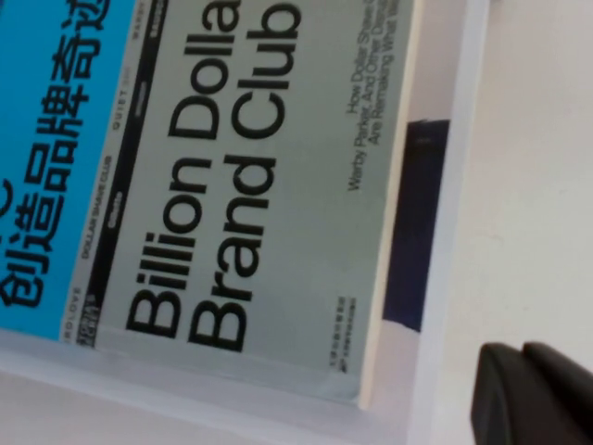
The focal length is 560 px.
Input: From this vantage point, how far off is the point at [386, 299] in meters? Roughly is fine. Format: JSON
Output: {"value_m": 0.22}
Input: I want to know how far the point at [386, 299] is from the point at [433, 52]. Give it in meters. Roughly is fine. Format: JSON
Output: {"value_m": 0.10}
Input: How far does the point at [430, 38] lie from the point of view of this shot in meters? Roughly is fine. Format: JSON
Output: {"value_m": 0.23}
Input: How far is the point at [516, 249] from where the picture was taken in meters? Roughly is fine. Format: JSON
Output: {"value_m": 0.25}
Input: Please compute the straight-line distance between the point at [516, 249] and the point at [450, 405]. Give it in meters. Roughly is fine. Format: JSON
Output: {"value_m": 0.07}
